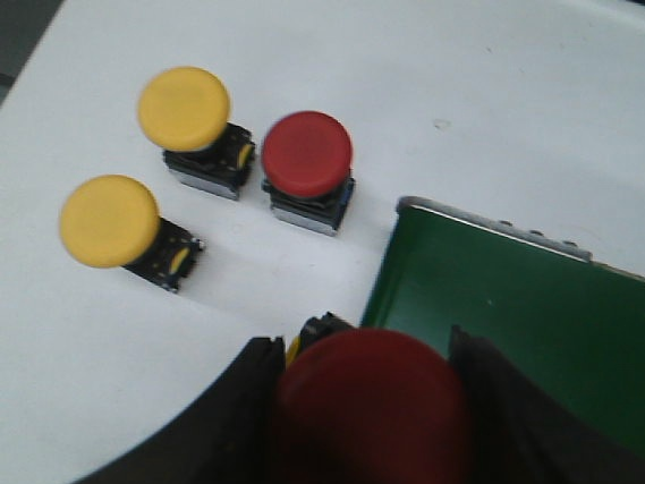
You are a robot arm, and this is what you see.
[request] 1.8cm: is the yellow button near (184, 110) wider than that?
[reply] yes
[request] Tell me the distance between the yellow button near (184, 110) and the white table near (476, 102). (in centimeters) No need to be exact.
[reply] about 17cm
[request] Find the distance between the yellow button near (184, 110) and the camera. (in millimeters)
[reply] about 233mm
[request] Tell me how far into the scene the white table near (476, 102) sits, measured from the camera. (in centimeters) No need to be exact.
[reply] about 32cm
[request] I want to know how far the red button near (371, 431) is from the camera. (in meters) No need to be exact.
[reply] about 0.10m
